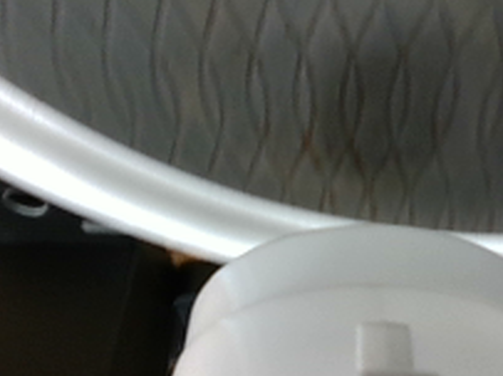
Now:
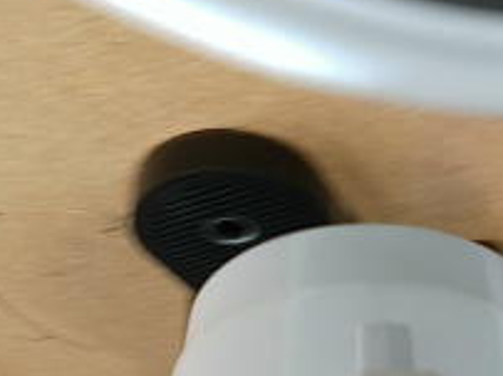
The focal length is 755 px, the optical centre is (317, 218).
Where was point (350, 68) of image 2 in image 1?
[84, 194]
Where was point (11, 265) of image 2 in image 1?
out of view
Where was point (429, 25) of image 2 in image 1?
[153, 177]
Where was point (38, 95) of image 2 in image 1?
out of view
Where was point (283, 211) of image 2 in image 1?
hidden
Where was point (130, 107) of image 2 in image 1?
out of view
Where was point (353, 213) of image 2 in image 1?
hidden
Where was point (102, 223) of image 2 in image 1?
out of view
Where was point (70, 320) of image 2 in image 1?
out of view
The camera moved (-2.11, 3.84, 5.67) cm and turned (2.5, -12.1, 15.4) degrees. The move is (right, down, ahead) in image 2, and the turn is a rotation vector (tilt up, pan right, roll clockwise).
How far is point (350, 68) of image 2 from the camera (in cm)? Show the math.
Match in image 1: (84, 194)
Lens distortion: small
With the camera's turn undone = (84, 194) rotated by (-2.5, 12.1, -15.4) degrees = (255, 266)
Shift in y = 266 - 68 = 198 px
Pixels from centre = 266 - 218 = 48 px
Depth = (focal length * move down - pixels from centre * move ahead) / shift = (755 * 3.84 - 48 * 5.67) / 198 = (2899.2 - 272.16) / 198 = 2627.04 / 198 = 13.3 cm
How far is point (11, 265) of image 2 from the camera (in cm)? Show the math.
Match in image 1: out of view, so can't triangulate
Estimated depth ≈ 52.8 cm
